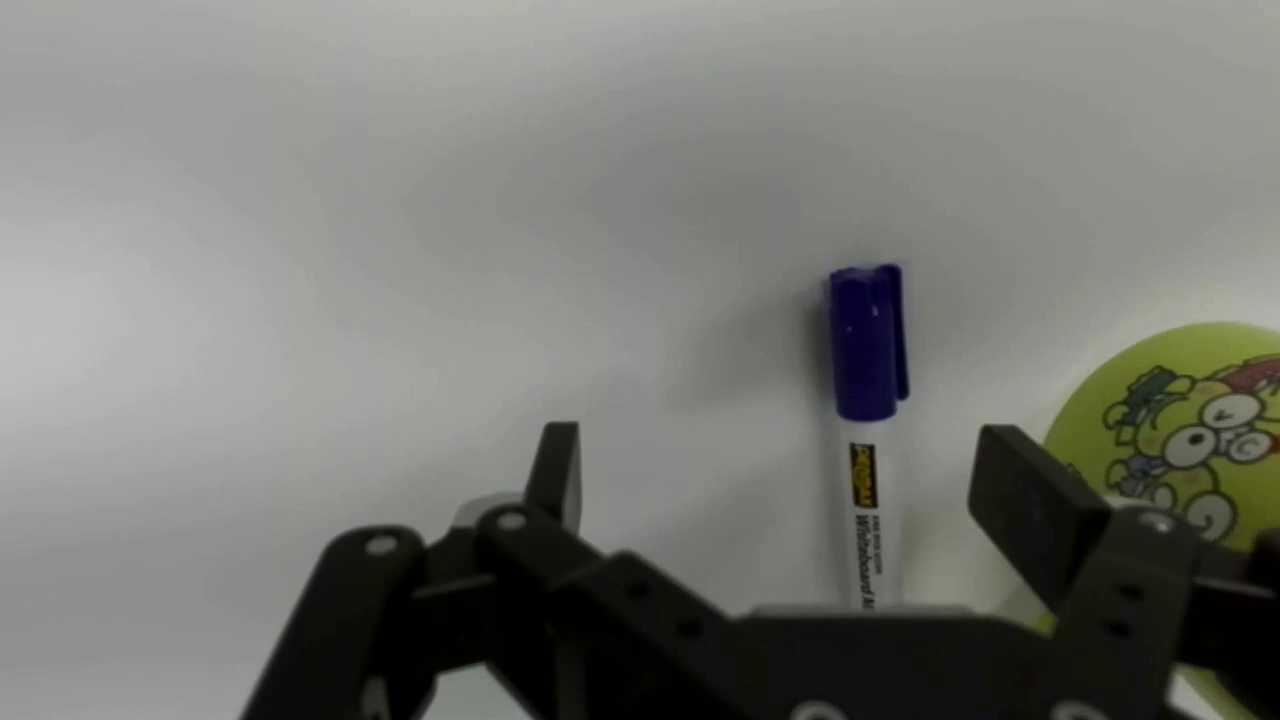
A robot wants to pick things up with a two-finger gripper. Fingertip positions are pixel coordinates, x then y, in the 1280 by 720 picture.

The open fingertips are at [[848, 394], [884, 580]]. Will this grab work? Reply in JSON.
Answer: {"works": false, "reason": "too_narrow"}

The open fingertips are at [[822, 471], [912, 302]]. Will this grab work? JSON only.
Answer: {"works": false, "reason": "slips"}

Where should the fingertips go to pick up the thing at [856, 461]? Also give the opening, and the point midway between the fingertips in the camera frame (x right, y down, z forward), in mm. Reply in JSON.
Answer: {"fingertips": [[793, 454], [928, 431]], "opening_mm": 37, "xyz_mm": [60, 22, 202]}

